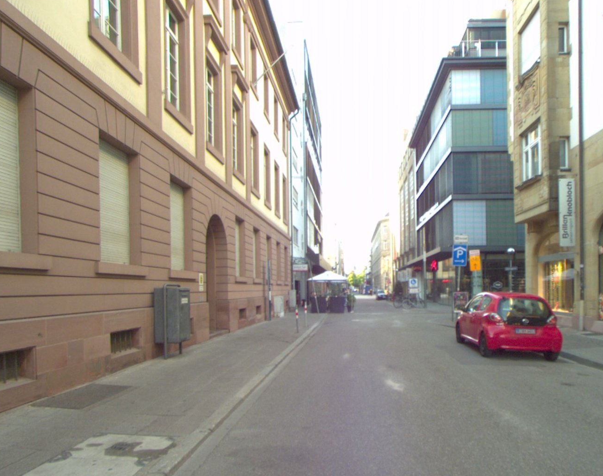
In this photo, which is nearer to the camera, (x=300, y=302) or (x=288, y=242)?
(x=288, y=242)

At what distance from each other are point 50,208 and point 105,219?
1628 mm

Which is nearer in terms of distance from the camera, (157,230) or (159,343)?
(159,343)

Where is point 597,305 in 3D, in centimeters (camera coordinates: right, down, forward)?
(886, 199, 1158)

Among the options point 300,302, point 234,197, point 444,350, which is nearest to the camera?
point 444,350

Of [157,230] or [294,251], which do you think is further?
[294,251]

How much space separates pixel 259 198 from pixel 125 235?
11111 mm

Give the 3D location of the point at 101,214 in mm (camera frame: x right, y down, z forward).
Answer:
(-3398, -351, 7876)

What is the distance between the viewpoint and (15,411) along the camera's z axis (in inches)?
207

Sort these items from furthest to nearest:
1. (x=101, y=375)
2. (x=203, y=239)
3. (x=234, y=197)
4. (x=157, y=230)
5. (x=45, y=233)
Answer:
(x=234, y=197) → (x=203, y=239) → (x=157, y=230) → (x=101, y=375) → (x=45, y=233)

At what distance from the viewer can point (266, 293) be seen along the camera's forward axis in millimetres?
20017

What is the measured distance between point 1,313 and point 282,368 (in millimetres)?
5112

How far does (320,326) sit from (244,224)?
5.89 meters

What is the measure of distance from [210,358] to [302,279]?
24.7 m

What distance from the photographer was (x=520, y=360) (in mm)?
8967

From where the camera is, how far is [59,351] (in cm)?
609

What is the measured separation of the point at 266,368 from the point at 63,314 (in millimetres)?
3799

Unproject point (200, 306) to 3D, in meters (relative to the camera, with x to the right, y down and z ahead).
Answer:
(-2.66, 1.90, 11.61)

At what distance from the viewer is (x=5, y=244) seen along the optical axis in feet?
18.9

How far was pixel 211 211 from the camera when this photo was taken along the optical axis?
12914mm

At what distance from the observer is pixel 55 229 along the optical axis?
20.9 ft

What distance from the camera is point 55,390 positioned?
5938mm

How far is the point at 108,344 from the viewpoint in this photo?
297 inches
